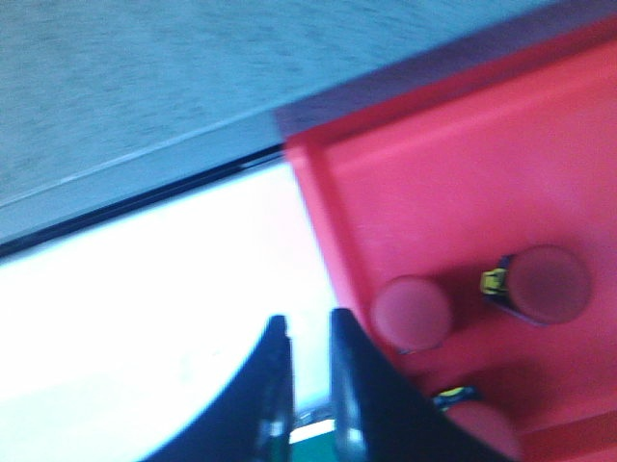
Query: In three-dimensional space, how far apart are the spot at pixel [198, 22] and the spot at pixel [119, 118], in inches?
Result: Around 2.8 inches.
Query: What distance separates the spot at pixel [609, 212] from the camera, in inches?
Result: Close to 11.5 inches.
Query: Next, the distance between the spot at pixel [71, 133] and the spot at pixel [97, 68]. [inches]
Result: 1.6 inches or so.
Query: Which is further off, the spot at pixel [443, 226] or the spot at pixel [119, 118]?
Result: The more distant is the spot at pixel [443, 226].
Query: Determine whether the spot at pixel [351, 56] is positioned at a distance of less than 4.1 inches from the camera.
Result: No
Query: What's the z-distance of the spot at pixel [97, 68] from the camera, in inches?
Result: About 10.9 inches.
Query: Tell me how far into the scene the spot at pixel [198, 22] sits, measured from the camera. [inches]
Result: Looks like 10.7 inches.
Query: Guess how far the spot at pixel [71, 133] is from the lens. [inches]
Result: 10.7 inches, roughly.
